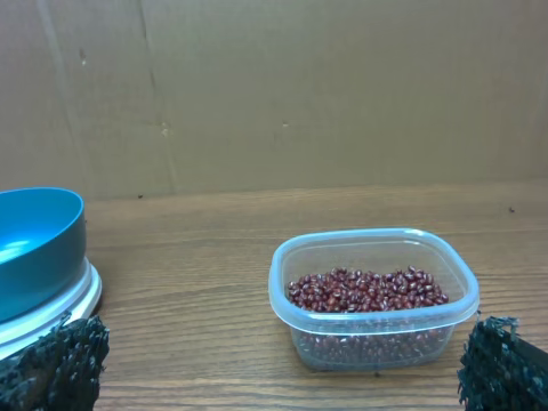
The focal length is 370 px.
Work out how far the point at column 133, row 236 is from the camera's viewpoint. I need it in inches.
Roughly 20.5 in from the viewpoint.

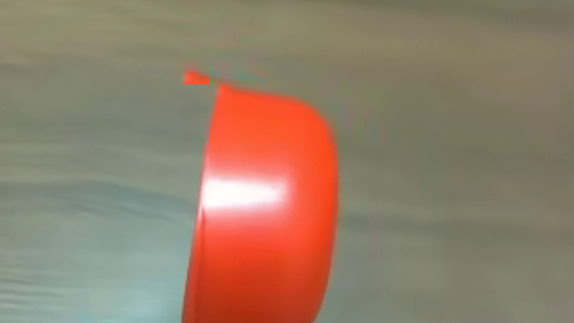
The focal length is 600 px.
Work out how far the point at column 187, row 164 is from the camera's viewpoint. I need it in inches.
Roughly 14.6 in from the viewpoint.

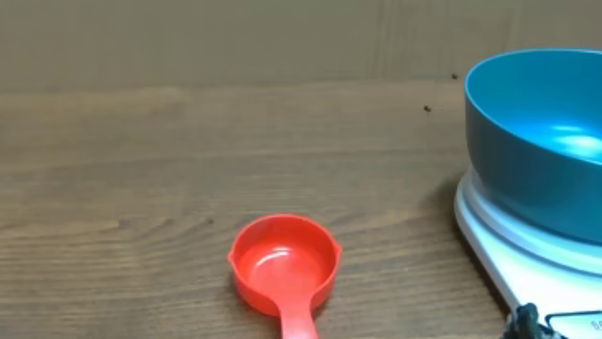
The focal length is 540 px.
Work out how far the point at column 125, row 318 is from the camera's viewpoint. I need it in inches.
Roughly 12.3 in from the viewpoint.

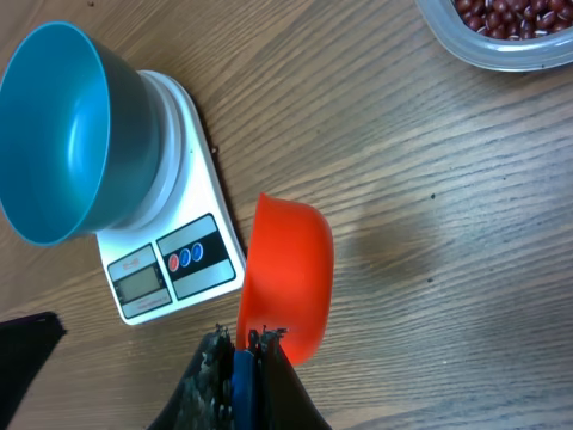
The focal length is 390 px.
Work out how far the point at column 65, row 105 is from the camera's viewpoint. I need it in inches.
Roughly 13.2 in from the viewpoint.

